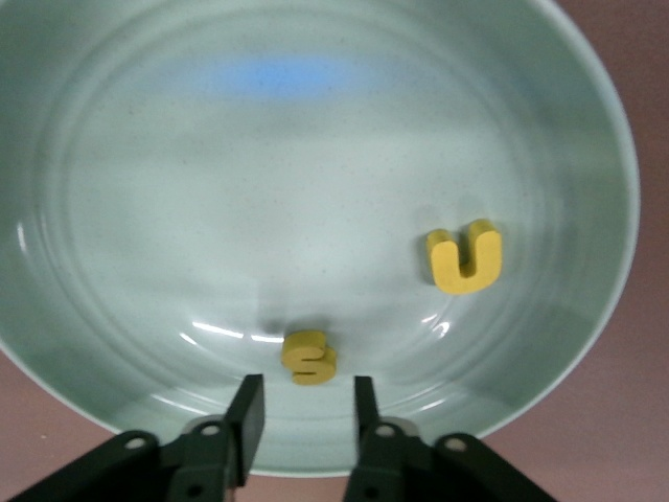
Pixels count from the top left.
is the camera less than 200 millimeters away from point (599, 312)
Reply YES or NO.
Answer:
YES
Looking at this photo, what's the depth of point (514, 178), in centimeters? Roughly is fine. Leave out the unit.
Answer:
12
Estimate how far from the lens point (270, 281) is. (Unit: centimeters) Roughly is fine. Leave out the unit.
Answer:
15
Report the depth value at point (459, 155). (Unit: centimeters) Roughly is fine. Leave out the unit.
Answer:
12
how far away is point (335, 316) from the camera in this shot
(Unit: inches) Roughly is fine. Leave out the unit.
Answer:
6
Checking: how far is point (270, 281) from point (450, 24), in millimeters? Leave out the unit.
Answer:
97
